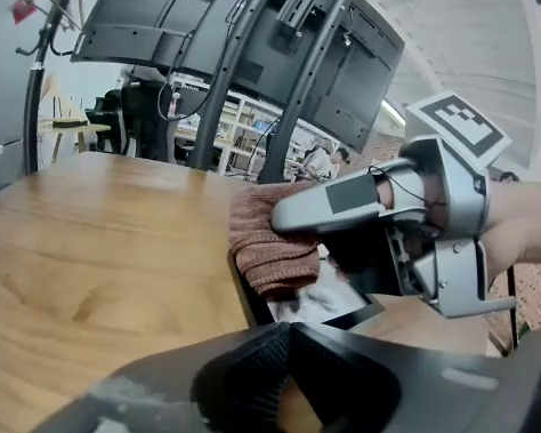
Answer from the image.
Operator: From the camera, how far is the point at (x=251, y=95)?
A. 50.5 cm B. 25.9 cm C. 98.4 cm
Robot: A
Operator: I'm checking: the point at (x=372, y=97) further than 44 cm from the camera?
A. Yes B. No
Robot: A
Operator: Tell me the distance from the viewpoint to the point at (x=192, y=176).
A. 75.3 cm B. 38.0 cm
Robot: B
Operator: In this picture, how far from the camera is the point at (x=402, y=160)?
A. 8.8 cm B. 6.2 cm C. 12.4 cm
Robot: A
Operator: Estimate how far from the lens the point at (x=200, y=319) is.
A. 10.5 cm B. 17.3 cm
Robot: A
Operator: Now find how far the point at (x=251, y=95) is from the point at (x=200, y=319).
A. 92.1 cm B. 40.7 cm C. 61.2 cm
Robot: C
